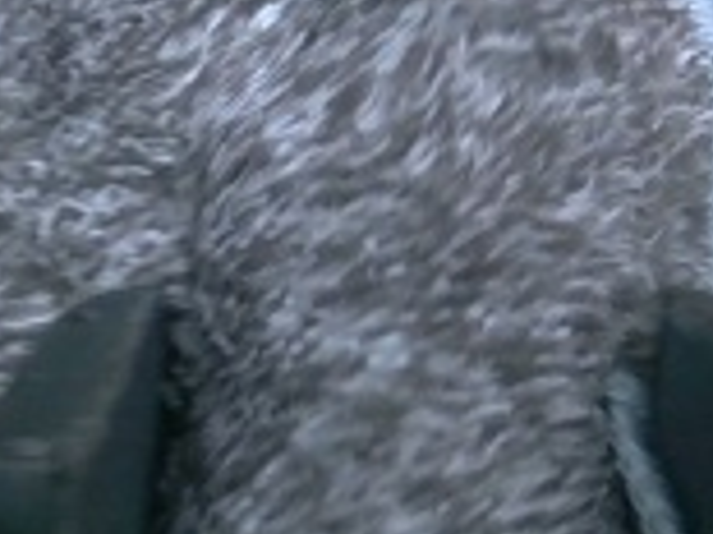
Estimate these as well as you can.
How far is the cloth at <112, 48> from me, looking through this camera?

0.116 m.

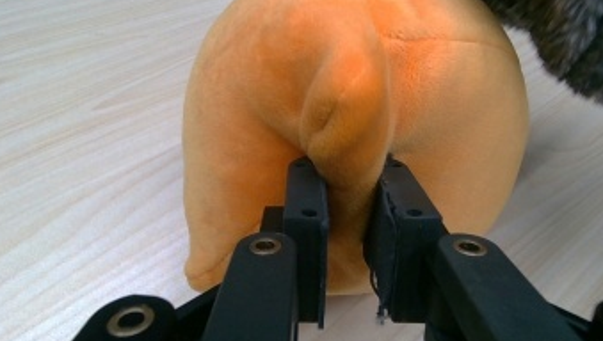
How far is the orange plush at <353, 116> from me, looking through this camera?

0.081 m.

